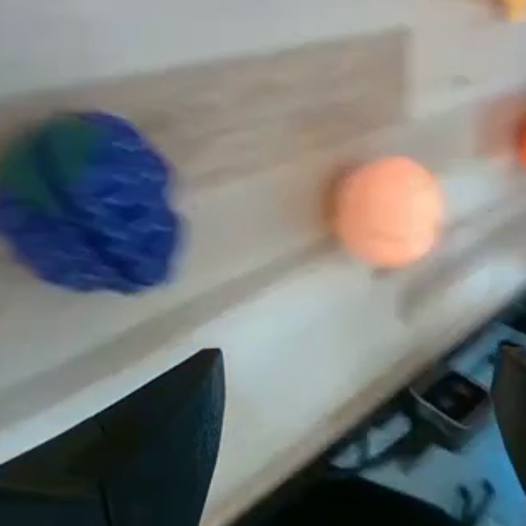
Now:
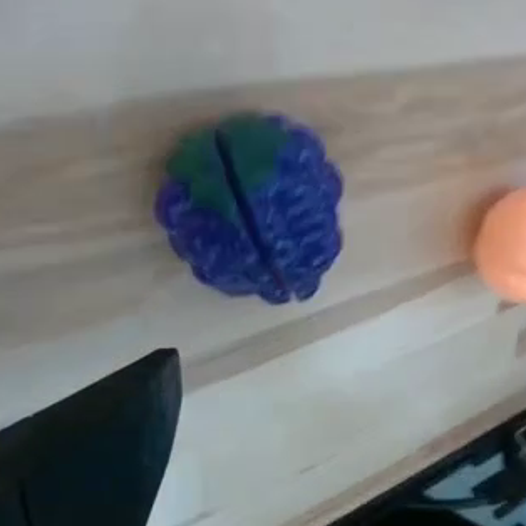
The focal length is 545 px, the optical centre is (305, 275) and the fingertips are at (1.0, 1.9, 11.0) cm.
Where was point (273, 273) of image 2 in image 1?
[115, 266]
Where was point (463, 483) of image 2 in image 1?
[369, 445]
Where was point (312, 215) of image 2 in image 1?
[141, 203]
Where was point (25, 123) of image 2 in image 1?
out of view
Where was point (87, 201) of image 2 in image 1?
out of view
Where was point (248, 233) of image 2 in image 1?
[78, 230]
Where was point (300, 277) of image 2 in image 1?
[142, 266]
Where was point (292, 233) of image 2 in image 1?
[121, 225]
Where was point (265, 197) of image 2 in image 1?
[88, 192]
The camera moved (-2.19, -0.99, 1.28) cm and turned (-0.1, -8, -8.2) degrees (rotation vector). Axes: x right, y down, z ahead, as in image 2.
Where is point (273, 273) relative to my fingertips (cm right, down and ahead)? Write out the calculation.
In image 1: (115, 266)
Lens distortion: small
With the camera's turn undone = (115, 266) rotated by (0.1, 8, 8.2) degrees = (200, 245)
Disparity in x = 200 - 273 = -73 px
Pixels from centre = 200 - 305 = -105 px
Depth = (focal length × move right - pixels from centre × move ahead) / disparity = (545 × (-2.19) - (-105) × 1.28) / (-73) = (-1193.55 - (-134.4)) / (-73) = -1059.15 / (-73) = 14.5 cm
Right of the camera = (x - centre x) × depth / focal length = (273 - 305) × 14.5 / 545 = -0.9 cm
Down from the camera = (y - centre y) × depth / focal length = (273 - 275) × 14.5 / 545 = -0.1 cm
From the fingertips = (right, down, depth) - fingertips = (-0.9, -0.1, 14.5) - (1.0, 1.9, 11.0) = (-1.9, -2.0, 3.5) cm
Would the fingertips close on that exact spot? no
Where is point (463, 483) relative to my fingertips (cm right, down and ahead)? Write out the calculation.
In image 1: (369, 445)
Lens distortion: small
With the camera's turn undone = (369, 445) rotated by (0.1, 8, 8.2) degrees = (422, 461)
Disparity in x = 422 - 463 = -41 px
Pixels from centre = 422 - 305 = 117 px
Depth = (focal length × move right - pixels from centre × move ahead) / disparity = (545 × (-2.19) - 117 × 1.28) / (-41) = (-1193.55 - 149.76) / (-41) = -1343.31 / (-41) = 32.8 cm
Right of the camera ≈ 9.6 cm
Down from the camera ≈ 12.6 cm
From the fingertips = (right, down, depth) - fingertips = (9.6, 12.6, 32.8) - (1.0, 1.9, 11.0) = (8.6, 10.7, 21.8) cm
Would the fingertips close on that exact spot? no
